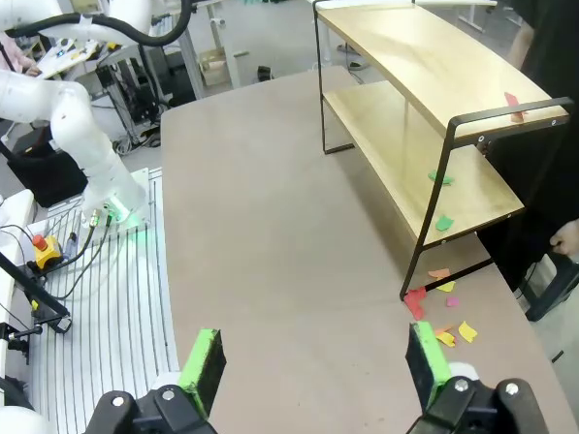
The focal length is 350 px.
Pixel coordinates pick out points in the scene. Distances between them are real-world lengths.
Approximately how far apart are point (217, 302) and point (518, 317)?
1.702 feet

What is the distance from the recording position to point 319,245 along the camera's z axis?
0.65 meters

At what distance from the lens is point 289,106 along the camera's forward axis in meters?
0.95

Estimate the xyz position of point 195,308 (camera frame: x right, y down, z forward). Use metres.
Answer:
(-0.172, 0.166, 0.617)

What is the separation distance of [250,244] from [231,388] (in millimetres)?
279

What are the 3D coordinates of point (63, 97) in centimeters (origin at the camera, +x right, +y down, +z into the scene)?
(-50.4, -27.4, 65.1)

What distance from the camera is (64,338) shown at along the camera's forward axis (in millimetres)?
770

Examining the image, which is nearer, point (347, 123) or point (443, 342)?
point (443, 342)

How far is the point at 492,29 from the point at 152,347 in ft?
12.18

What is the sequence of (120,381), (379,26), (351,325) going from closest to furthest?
(379,26) < (351,325) < (120,381)

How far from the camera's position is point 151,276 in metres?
0.85

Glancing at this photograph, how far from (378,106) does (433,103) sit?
0.987 ft

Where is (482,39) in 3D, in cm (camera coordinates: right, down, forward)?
(176.6, -164.5, 262.6)

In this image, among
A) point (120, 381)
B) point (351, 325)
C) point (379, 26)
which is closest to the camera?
point (379, 26)

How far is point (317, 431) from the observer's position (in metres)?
0.45

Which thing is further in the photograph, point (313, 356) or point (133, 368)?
point (133, 368)

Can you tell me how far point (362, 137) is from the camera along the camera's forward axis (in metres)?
0.57

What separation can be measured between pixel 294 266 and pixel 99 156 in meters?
0.55

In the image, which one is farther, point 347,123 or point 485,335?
point 347,123

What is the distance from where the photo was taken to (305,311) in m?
0.57

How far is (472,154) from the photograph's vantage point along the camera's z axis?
1.608ft

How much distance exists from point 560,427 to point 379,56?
586mm

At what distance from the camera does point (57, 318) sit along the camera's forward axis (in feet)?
2.54
